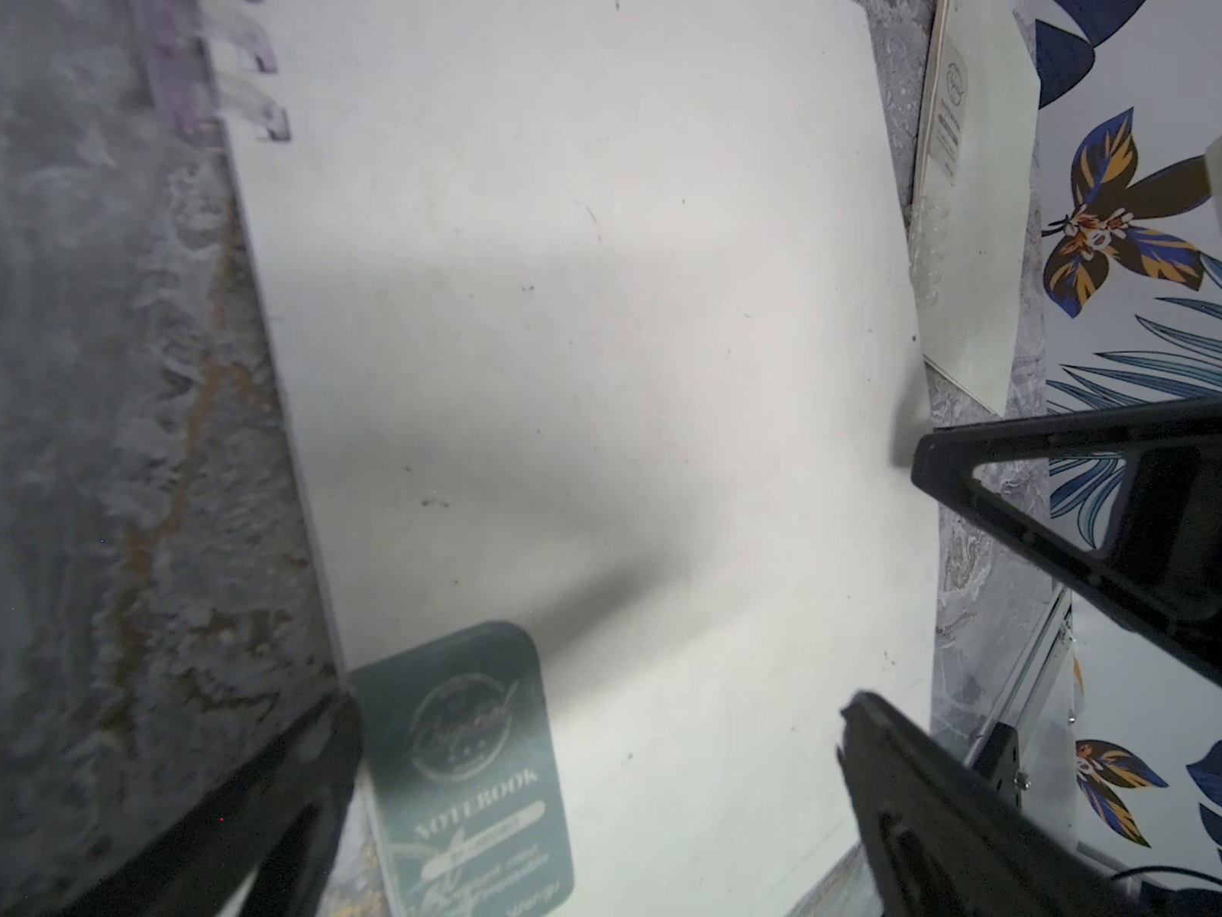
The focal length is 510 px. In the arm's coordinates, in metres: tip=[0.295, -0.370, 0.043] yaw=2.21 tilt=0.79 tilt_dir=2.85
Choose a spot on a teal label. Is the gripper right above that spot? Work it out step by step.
Teal label: at (460, 763)
Where the gripper would land: (527, 667)
Offset right in the picture ≈ -0.015 m
Offset up in the picture ≈ -0.015 m
Picture right, in the arm's axes = (cos(yaw), sin(yaw)) = (cos(2.21), sin(2.21)) = (-0.597, 0.803)
Picture up, in the arm's axes = (-sin(yaw), cos(yaw)) = (-0.803, -0.597)
Move = offset right × picture right + offset up × picture up = -0.015 × (-0.597, 0.803) + (-0.015) × (-0.803, -0.597) = (0.021, -0.003) m
Goal = tip + move = (0.295, -0.370) + (0.021, -0.003) = (0.316, -0.373) m
Length of the move = √(0.021² + (-0.003)²) = 0.021 m
Lined up (within 0.02 m)? 0.021 ≥ 0.02, so no
